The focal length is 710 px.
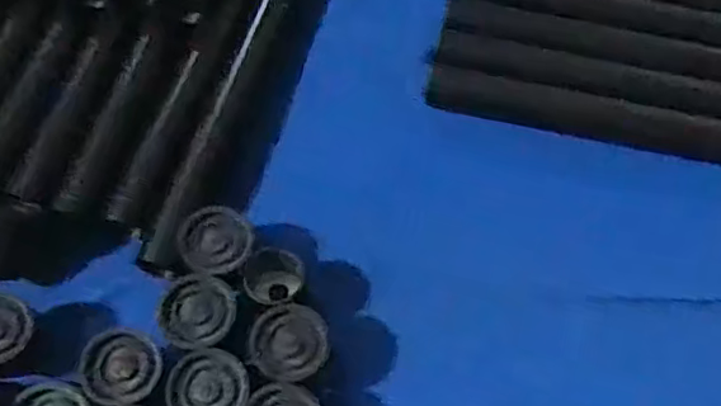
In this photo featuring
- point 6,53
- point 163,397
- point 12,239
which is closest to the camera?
point 163,397

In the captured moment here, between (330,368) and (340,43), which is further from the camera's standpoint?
(340,43)

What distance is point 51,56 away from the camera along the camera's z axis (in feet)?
1.317

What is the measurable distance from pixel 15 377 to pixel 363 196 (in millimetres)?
192

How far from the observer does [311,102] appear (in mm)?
414

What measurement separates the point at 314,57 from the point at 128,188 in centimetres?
13.5

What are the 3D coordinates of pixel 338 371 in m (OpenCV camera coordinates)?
(-0.011, 0.081, 0.341)

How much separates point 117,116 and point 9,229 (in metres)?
0.082

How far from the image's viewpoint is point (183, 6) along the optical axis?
410 mm

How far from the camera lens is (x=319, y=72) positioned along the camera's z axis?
42.3 cm

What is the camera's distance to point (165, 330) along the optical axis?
0.323 m

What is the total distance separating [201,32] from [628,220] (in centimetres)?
26.6

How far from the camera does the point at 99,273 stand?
0.358m

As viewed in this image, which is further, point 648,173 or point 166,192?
point 648,173

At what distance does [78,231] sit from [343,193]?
13.9 centimetres

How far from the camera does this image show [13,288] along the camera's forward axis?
345 millimetres

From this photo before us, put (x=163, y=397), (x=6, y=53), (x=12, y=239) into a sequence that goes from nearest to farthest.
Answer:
1. (x=163, y=397)
2. (x=12, y=239)
3. (x=6, y=53)

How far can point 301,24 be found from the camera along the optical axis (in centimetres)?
43.4

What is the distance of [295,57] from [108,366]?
20.5 centimetres

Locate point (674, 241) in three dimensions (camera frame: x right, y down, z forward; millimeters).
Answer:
(173, 21, 390)

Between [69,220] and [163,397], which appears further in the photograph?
[69,220]

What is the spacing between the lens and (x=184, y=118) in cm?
38.9

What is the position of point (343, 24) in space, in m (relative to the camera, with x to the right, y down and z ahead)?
(-0.011, -0.112, 0.444)
